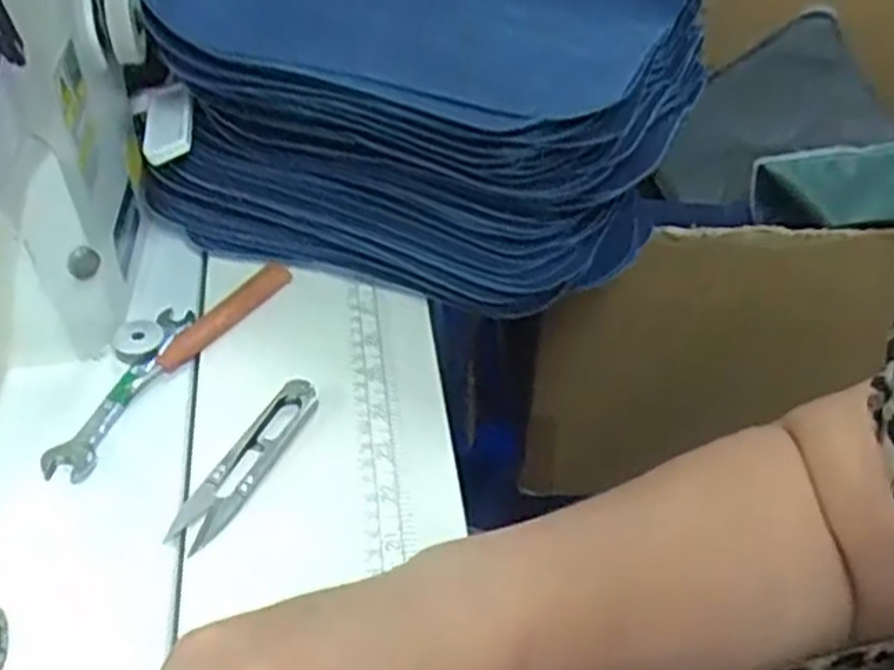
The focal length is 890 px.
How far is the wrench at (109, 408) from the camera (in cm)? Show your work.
Opposite edges: (191, 310), (50, 479)
True size parallel to the image plane ≈ 10.9 cm
Size in pixels = sqrt((191 - 50)^2 + (479 - 310)^2) = 220 px
Distance from the camera = focal length * true size / size in pixels = 890 * 10.9 / 220 = 44.1 cm
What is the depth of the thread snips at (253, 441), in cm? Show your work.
Opposite edges: (304, 379), (167, 543)
True size parallel to the image plane ≈ 9.8 cm
Size in pixels = sqrt((304 - 167)^2 + (543 - 379)^2) = 214 px
Distance from the camera = focal length * true size / size in pixels = 890 * 9.8 / 214 = 40.8 cm
